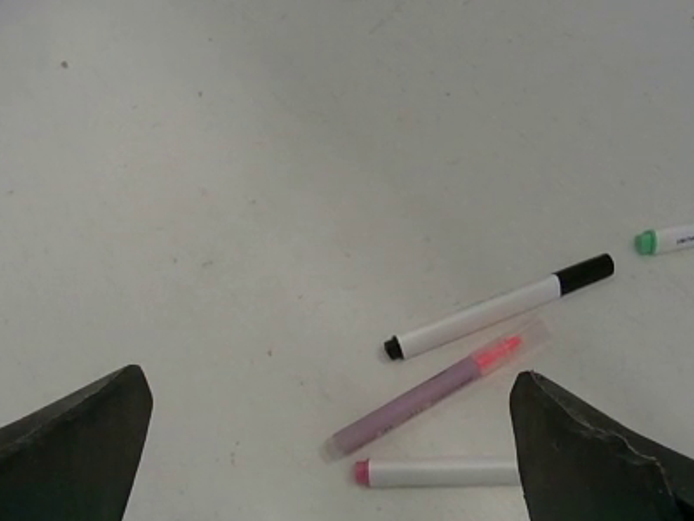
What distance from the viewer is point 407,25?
0.451 m

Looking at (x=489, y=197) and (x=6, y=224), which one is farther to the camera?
(x=6, y=224)

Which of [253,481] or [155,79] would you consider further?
[155,79]

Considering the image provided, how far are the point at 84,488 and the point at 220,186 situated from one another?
0.997 ft

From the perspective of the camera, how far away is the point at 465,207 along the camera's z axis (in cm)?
37.7

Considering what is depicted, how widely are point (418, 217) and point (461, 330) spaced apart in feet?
0.239

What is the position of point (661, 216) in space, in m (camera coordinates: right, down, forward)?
(0.167, -0.023, 0.359)

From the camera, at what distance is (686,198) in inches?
14.27

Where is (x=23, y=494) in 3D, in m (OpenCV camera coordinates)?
(-0.046, 0.033, 0.094)

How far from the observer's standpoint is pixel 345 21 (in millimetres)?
460

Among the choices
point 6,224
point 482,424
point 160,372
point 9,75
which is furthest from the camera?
point 9,75

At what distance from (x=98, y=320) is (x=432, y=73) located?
0.246m

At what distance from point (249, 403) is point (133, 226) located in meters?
0.135

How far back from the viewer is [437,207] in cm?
38.0

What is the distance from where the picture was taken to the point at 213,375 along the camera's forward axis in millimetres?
347

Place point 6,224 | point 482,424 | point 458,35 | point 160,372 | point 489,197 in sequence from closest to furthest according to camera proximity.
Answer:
point 482,424 → point 160,372 → point 489,197 → point 6,224 → point 458,35

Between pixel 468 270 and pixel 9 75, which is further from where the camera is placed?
pixel 9 75

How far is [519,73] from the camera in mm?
419

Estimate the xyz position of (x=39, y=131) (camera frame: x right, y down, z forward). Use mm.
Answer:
(-199, -83, 448)

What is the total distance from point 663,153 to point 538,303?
0.388 ft

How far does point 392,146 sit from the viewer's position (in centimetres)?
40.4

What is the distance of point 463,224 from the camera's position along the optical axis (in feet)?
1.220

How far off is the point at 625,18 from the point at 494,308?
220 mm
